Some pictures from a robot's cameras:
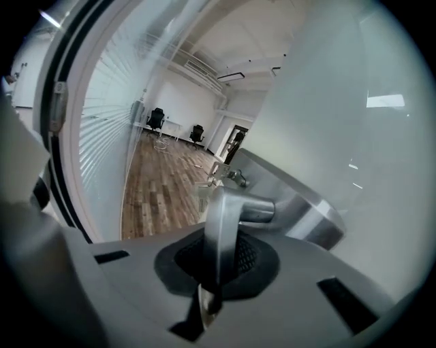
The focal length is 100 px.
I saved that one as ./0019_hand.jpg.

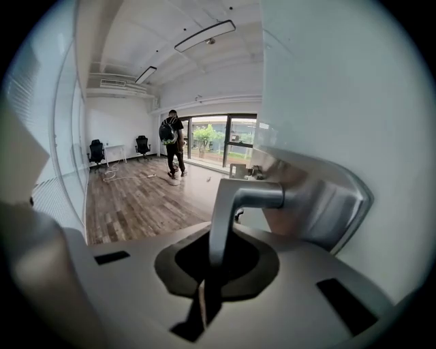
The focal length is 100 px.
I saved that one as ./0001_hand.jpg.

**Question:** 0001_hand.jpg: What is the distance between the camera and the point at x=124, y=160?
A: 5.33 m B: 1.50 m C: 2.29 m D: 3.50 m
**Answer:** D

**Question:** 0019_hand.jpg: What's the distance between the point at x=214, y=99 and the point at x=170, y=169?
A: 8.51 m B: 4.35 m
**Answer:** B

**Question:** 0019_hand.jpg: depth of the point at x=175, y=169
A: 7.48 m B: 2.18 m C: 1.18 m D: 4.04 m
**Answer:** B

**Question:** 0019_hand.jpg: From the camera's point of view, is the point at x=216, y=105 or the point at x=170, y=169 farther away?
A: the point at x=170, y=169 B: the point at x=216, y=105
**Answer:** B

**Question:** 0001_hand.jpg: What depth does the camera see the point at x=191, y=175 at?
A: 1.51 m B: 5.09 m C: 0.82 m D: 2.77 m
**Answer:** D

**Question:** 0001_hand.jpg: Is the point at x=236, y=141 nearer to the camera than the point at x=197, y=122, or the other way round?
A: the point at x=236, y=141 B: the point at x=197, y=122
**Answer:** A

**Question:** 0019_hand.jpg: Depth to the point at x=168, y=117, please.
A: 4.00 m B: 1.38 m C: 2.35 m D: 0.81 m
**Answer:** A

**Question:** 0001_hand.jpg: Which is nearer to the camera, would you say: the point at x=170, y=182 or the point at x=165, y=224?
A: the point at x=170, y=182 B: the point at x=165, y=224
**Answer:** B

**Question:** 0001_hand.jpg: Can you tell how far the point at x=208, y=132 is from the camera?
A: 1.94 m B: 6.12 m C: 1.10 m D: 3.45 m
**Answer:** D

